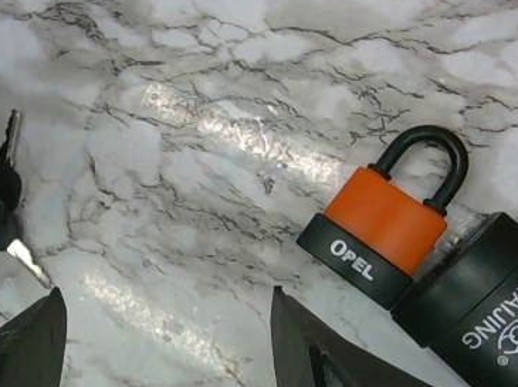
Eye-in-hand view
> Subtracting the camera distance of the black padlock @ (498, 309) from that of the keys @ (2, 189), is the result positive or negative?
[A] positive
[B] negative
[A]
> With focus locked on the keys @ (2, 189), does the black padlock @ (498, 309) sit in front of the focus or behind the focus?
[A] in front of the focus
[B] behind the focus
[A]
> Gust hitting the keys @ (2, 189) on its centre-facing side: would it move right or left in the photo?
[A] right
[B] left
[B]
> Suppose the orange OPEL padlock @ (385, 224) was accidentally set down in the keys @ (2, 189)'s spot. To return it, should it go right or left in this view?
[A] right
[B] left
[A]
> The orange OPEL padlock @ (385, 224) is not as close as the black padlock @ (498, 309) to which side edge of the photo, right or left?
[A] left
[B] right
[B]
